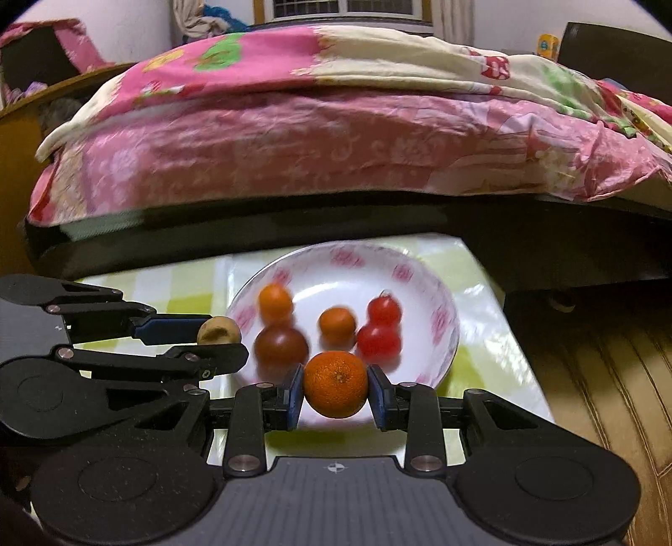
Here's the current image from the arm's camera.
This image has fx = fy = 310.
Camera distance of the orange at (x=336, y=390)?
5.0 in.

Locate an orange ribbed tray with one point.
No orange ribbed tray in view.

